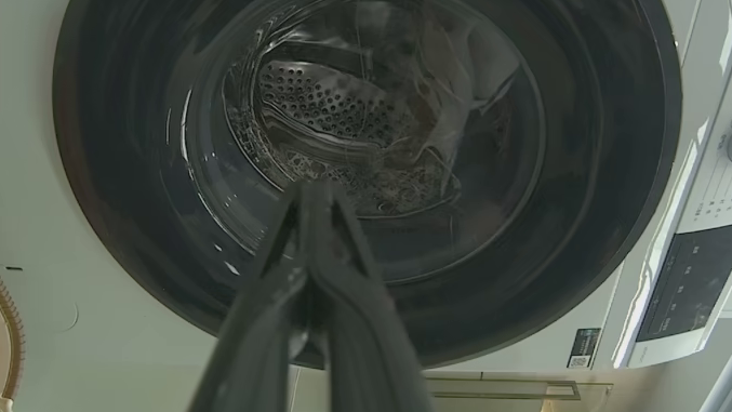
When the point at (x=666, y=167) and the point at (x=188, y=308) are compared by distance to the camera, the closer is the point at (x=666, y=167).
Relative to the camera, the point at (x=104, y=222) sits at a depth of 44.5 cm.
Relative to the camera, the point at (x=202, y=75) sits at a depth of 41.8 cm.
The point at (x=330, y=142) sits 49.5 cm from the camera.
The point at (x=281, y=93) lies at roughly 46.2 cm from the camera.
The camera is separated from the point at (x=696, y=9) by 39.3 cm.
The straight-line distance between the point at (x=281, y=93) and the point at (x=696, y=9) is 32.2 cm.
